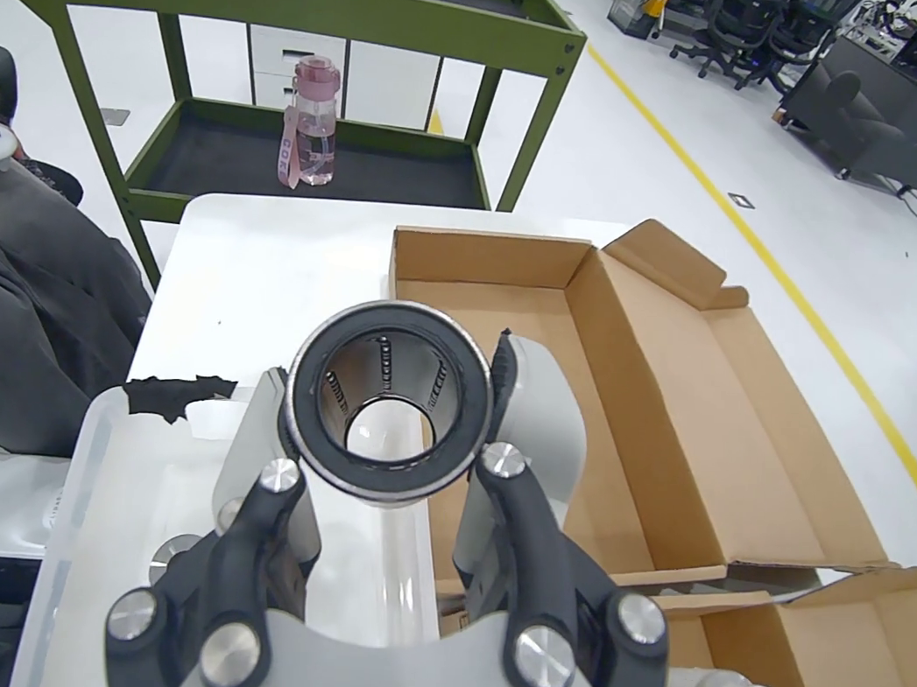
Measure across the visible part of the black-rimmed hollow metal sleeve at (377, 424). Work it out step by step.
Actual size ~ 5.3 cm
Endpoints: (346, 492), (432, 308)
Size in the image = sqrt((432 - 346)**2 + (492 - 308)**2) = 203 px
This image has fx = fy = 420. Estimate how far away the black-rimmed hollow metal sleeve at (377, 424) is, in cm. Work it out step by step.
Depth = focal length * actual size / size in the image = 420 * 5.3 / 203 = 11.0 cm
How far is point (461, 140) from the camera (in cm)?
93.2
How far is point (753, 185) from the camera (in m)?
2.114
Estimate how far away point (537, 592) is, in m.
0.066
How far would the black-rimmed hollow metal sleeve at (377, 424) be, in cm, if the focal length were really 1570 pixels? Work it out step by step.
Depth = focal length * actual size / size in the image = 1570 * 5.3 / 203 = 41.0 cm
